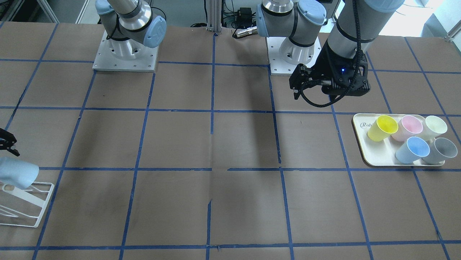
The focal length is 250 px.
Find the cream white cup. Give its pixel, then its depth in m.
(433, 126), 0.922 m
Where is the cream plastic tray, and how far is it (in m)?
(381, 153), 0.910 m
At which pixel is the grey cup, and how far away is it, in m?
(440, 148), 0.876 m
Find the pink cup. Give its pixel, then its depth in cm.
(409, 125), 92.2 cm
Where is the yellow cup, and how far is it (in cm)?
(385, 125), 92.2 cm
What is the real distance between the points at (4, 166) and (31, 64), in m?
0.585
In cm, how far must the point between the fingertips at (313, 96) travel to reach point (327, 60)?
14.9
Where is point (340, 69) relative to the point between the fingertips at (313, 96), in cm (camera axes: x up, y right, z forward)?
3.2, 0.3, -15.0
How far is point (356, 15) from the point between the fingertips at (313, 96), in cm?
25.3
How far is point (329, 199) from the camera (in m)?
0.823
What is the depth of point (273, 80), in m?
1.060
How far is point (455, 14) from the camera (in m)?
2.248
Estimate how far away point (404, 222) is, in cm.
79.4
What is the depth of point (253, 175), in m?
0.847
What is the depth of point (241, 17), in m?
2.243
